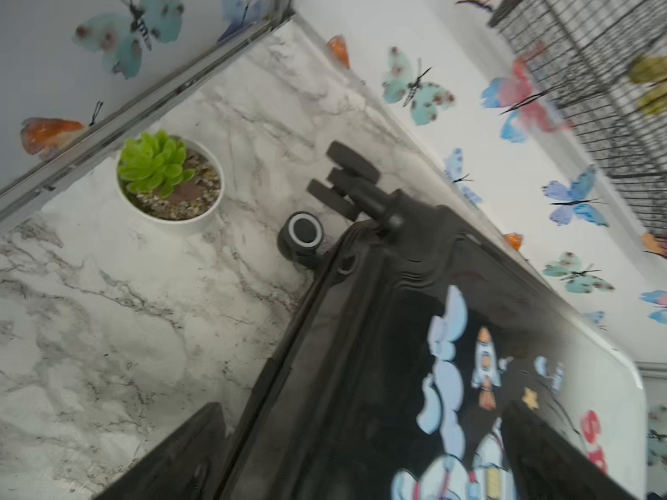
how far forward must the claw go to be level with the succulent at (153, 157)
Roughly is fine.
Estimated 0.21 meters.

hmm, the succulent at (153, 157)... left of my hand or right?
For the succulent at (153, 157), it's left.

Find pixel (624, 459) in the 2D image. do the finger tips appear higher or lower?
The finger tips are higher in the 2D image.

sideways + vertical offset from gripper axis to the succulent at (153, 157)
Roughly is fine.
It's 0.19 meters left and 0.05 meters up.

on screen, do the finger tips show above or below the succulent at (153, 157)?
The finger tips appear below the succulent at (153, 157) in the image.

